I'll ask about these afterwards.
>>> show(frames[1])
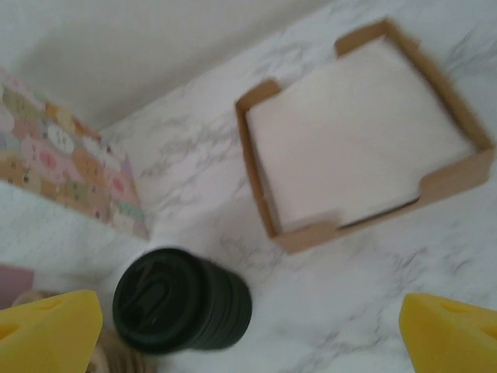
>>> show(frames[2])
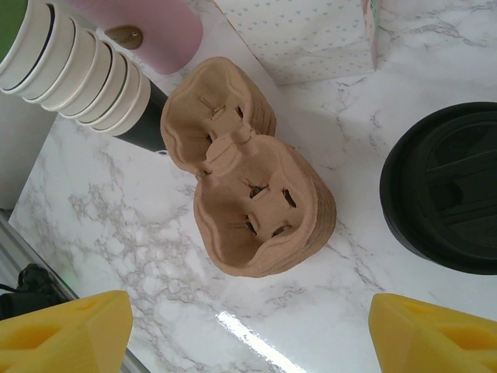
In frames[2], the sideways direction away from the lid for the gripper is left.
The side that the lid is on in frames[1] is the left.
